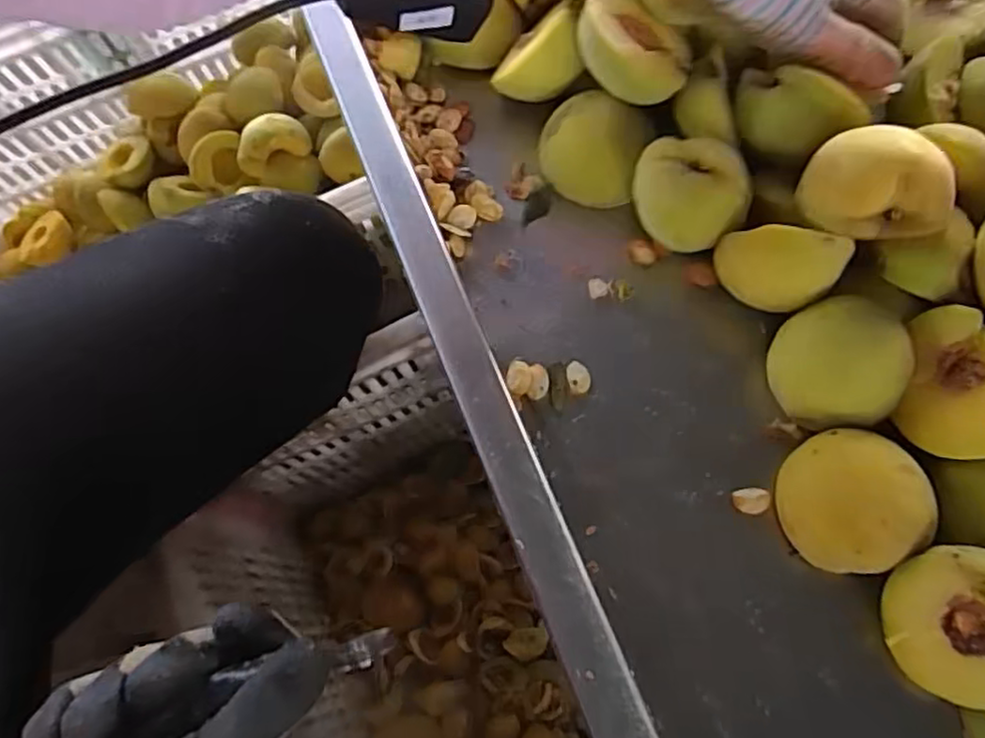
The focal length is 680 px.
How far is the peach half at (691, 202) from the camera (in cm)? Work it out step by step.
Edge pixels: (632, 196), (752, 196)
Physical size ≈ 6.1 cm
Size in pixels = 752 - 632 = 120 px
Depth = focal length × physical size / size in pixels = 680 × 6.1 / 120 = 34.6 cm
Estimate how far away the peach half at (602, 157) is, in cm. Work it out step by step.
Edge pixels: (609, 96), (572, 203)
Physical size ≈ 6.4 cm
Size in pixels = √((609 - 572)² + (203 - 96)²) = 113 px
Depth = focal length × physical size / size in pixels = 680 × 6.4 / 113 = 38.5 cm
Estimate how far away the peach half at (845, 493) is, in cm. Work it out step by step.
Edge pixels: (773, 499), (937, 500)
Physical size ≈ 7.3 cm
Size in pixels = √((937 - 773)² + (500 - 499)²) = 164 px
Depth = focal length × physical size / size in pixels = 680 × 7.3 / 164 = 30.3 cm
